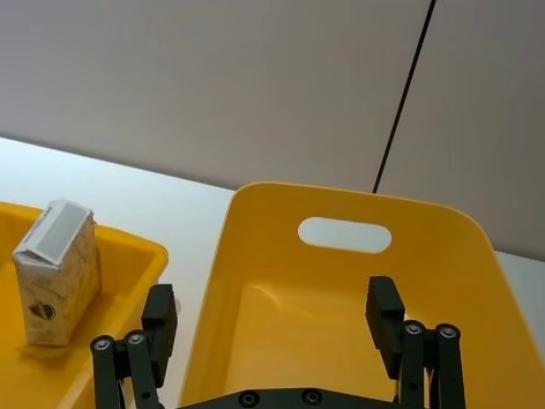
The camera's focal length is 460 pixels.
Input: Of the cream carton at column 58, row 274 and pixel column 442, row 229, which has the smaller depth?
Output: The cream carton at column 58, row 274 is closer.
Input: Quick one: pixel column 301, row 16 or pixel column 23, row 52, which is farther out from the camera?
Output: Pixel column 23, row 52 sits farther back.
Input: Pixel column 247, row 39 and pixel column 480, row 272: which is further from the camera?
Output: My answer is pixel column 247, row 39.
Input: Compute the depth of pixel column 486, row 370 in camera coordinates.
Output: About 32.0 cm from the camera.
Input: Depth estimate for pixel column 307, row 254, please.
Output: I'd estimate 41.4 cm.
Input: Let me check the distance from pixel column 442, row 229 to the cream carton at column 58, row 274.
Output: Best guess: 30.3 cm.
